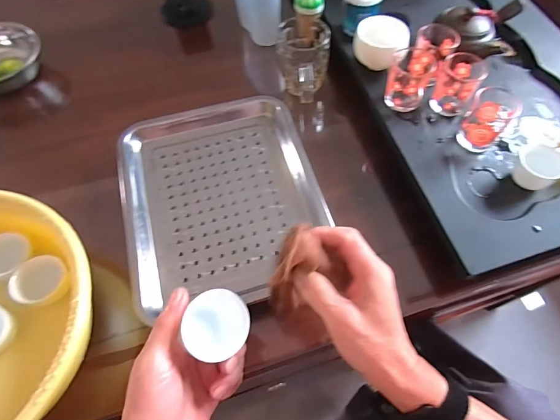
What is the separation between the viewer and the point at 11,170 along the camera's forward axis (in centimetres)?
59.0

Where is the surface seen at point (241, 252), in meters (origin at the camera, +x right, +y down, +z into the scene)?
(-0.046, 0.052, 0.434)

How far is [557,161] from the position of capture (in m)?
0.401

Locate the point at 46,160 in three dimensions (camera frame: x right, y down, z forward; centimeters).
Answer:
(-35.1, -7.4, 57.0)

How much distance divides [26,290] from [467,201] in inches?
20.59

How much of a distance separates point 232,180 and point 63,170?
0.256m

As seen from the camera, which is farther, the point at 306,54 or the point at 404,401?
the point at 306,54

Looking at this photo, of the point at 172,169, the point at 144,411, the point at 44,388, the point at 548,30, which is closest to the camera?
the point at 144,411

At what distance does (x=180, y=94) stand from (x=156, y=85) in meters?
0.044

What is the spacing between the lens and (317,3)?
58.5 centimetres

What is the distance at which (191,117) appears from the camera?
1.735 feet

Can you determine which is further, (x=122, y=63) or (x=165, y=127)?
(x=122, y=63)

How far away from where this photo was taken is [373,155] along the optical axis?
21.61 inches

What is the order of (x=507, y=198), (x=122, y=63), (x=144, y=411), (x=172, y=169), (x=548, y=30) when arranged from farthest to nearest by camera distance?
(x=122, y=63)
(x=548, y=30)
(x=172, y=169)
(x=507, y=198)
(x=144, y=411)

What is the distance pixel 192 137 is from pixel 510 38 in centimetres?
55.2

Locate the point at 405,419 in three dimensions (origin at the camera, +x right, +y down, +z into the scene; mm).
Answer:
(105, 174, 280)

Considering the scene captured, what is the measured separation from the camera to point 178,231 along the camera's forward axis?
0.449m

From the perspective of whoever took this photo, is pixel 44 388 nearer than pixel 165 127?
Yes

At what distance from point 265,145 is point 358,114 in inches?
6.68

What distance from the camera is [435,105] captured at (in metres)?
0.503

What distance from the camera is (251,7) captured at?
60.7 centimetres

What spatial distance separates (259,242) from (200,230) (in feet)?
0.252

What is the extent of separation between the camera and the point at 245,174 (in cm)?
48.9
